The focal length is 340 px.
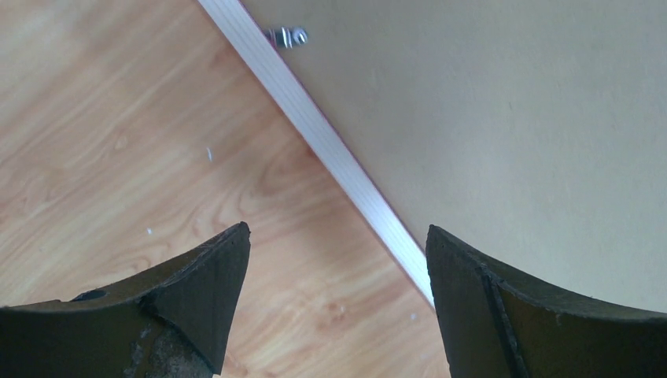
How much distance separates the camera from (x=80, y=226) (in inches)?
8.01

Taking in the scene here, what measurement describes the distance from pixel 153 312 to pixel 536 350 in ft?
0.259

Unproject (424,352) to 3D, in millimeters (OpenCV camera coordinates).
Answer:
(64, 121, 256)

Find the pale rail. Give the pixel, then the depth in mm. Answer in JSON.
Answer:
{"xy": [315, 126], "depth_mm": 174}

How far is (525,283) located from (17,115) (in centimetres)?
24.6

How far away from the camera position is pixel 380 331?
0.807 ft

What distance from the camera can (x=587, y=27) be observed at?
0.575ft

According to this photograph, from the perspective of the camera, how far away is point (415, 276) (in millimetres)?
209

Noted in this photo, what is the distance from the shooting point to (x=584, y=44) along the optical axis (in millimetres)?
178

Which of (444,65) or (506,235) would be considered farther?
(506,235)

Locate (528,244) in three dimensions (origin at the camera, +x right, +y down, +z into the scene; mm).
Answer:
(124, 34, 222)

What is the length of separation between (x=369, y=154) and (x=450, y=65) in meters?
0.063

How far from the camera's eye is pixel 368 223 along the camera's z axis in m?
0.214

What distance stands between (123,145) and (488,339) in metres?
0.199

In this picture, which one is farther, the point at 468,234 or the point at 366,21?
the point at 468,234

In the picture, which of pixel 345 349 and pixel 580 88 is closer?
pixel 580 88

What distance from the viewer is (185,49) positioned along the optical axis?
17.2 centimetres

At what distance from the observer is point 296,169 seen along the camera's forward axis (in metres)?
0.199
